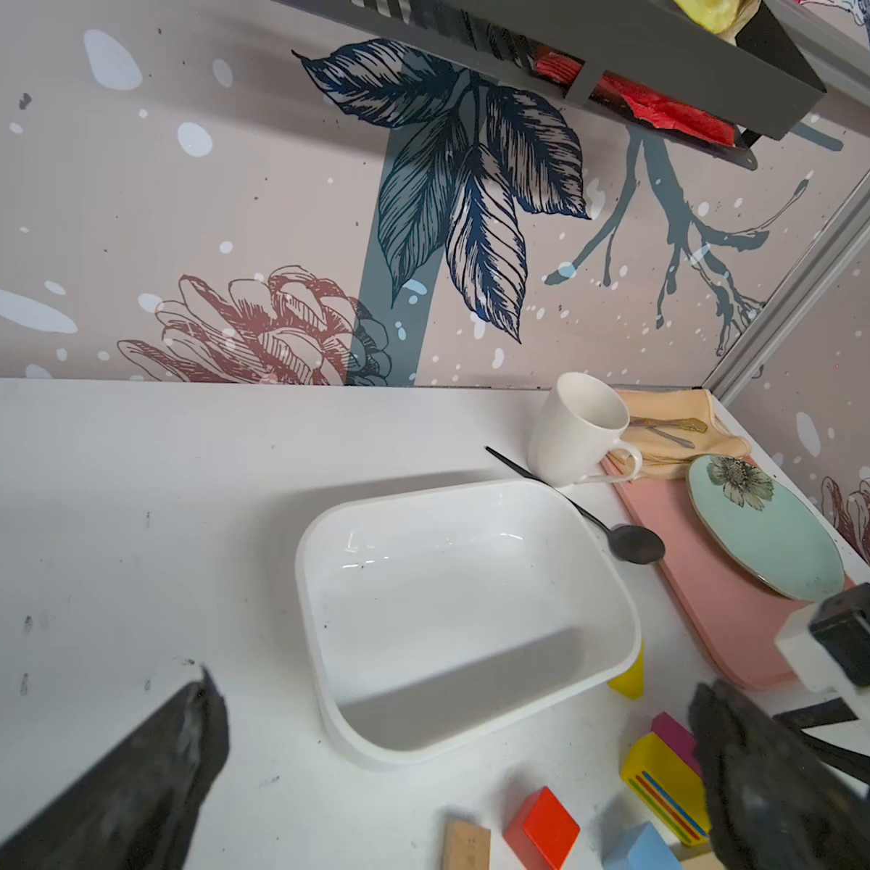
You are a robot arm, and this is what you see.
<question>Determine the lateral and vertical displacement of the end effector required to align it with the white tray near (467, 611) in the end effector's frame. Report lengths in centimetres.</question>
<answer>right by 1.3; down by 22.3</answer>
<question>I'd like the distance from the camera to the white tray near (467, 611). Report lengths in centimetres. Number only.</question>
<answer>40.3</answer>
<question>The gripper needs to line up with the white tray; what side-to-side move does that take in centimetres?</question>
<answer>right by 1.3</answer>
